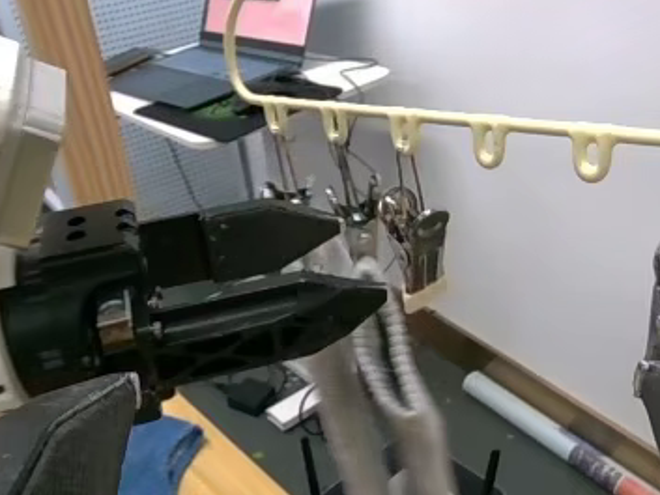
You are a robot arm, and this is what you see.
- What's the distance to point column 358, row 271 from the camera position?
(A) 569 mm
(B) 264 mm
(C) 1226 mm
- B
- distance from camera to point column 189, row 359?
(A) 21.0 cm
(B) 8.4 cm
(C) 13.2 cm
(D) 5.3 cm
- A
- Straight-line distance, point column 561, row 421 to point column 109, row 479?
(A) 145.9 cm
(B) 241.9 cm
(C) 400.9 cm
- A
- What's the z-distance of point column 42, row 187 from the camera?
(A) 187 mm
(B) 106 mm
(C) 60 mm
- A
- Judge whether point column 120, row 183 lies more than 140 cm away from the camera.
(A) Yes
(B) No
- B
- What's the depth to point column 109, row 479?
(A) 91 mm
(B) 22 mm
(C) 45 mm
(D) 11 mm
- A
